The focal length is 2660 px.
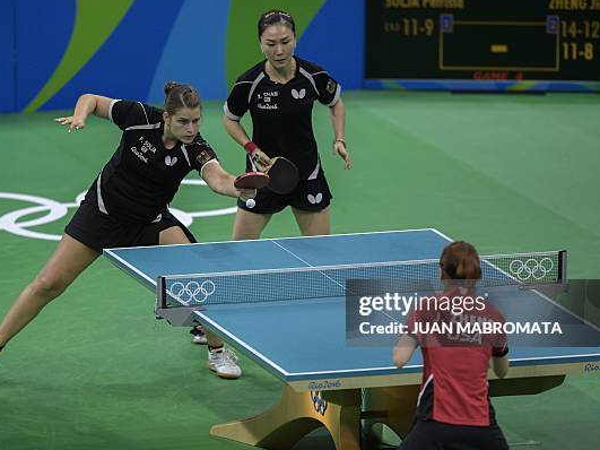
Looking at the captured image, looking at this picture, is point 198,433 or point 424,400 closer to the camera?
point 424,400

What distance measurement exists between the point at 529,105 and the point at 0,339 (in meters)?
17.1

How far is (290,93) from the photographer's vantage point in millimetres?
15991

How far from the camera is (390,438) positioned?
13.8 m

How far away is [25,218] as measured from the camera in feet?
72.3

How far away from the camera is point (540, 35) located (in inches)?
1262

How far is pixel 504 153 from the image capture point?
26902 millimetres

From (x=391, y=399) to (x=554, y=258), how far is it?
2.83 metres

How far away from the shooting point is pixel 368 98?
3184 centimetres

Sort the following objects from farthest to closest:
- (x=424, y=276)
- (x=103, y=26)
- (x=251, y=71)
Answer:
(x=103, y=26), (x=251, y=71), (x=424, y=276)

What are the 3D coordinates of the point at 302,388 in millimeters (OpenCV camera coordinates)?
(9, 662, 10797)

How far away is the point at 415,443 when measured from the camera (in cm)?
1039

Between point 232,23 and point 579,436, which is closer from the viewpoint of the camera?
point 579,436

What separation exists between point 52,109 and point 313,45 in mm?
3631

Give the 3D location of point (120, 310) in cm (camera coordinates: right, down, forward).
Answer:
(-119, 57, 1764)

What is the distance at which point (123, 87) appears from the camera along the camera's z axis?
2996 cm

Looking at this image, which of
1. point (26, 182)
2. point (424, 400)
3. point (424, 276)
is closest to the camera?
point (424, 400)

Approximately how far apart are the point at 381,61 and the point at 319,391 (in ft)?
67.4

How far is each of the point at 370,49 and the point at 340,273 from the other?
19.4 meters

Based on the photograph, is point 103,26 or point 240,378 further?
point 103,26

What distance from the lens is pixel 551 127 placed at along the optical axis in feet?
96.1

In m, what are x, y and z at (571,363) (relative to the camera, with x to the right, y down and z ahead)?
(1.15, 0.59, 11.28)

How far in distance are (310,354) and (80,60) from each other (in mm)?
18424
